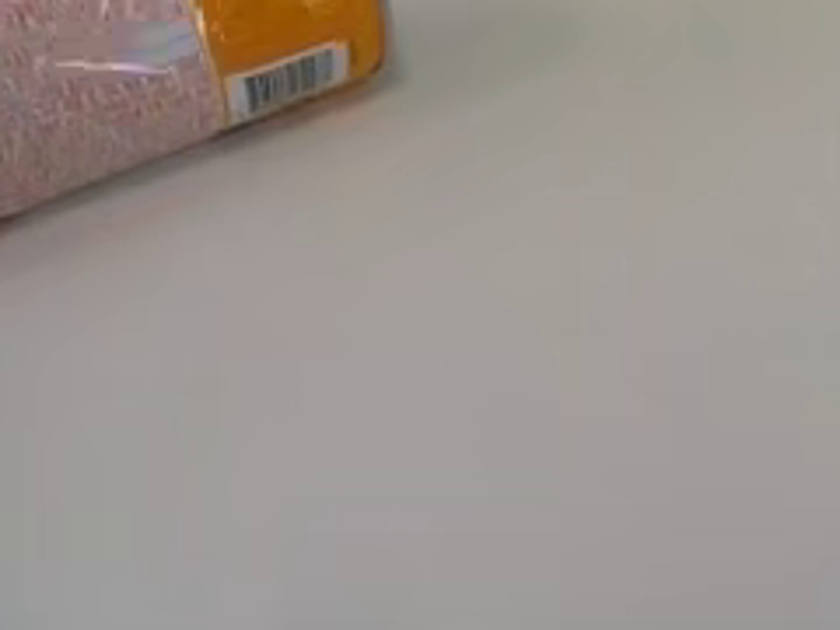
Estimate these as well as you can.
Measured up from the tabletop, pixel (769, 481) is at 0 mm.
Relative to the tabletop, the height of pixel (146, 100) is 28 mm.
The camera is 194 mm above the tabletop.
